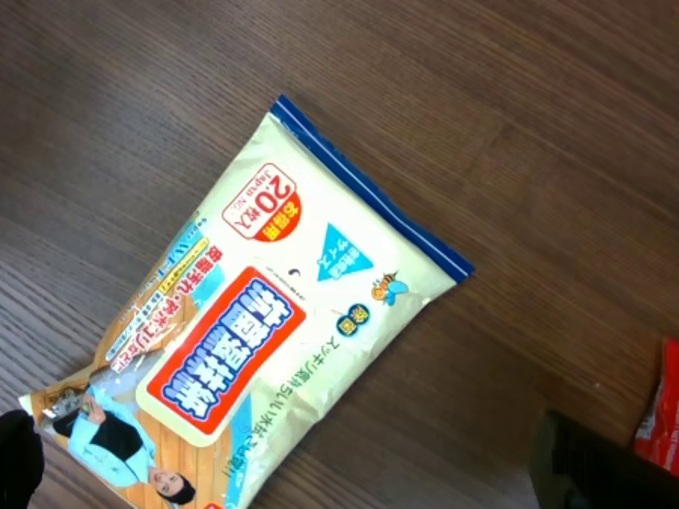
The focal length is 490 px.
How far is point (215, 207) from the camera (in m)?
0.256
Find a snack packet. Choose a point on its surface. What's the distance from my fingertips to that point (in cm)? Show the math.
Where the fingertips would meet: at (281, 437), depth ≈ 9.5 cm
Snack packet: at (296, 272), depth ≈ 25.5 cm
Ahead = object depth − fingertip depth = 25.5 − 9.5 = 16.0 cm
Right of the fingertips ≈ 0.6 cm
Down from the fingertips ≈ -2.9 cm
Straight-line distance = √(ahead² + right² + down²) = √(16.0² + 0.6² + (-2.9)²) = 16.3 cm
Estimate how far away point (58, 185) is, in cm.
28.1
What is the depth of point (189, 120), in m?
0.275
